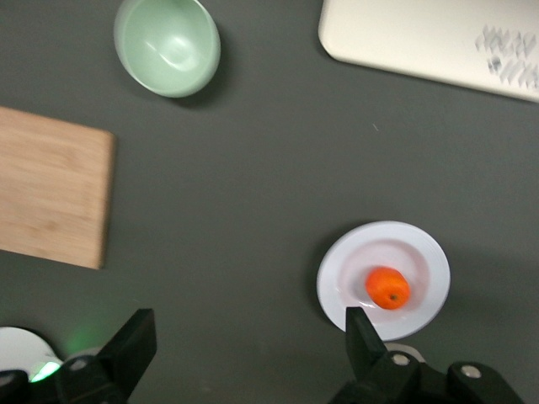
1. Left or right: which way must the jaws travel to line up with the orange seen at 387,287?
right
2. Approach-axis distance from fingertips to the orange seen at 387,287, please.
approximately 0.353 meters
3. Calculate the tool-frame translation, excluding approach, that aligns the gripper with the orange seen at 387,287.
right by 0.196 meters, down by 0.101 meters
